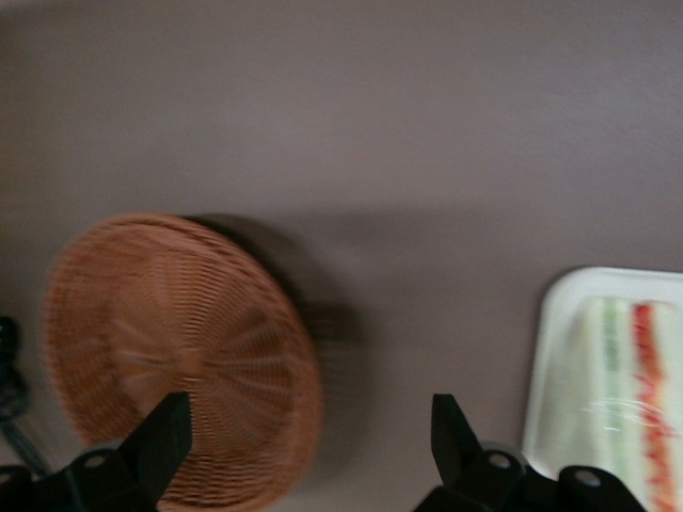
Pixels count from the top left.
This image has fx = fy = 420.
Guess how far the tray @ x=544, y=353 is from the lens. Tell me briefly.

About 307 millimeters from the camera.

Tell me: point x=99, y=464 or the basket @ x=172, y=341, which is nearer the camera? Tell me briefly.

Point x=99, y=464 is nearer the lens.

Which is further off, point x=413, y=347 or point x=569, y=186? Tell me briefly.

Point x=413, y=347 is further away.

What's the length of the vector from the basket @ x=172, y=341 to point x=453, y=201? Tell me briefly.

Straight line: 299 millimeters.

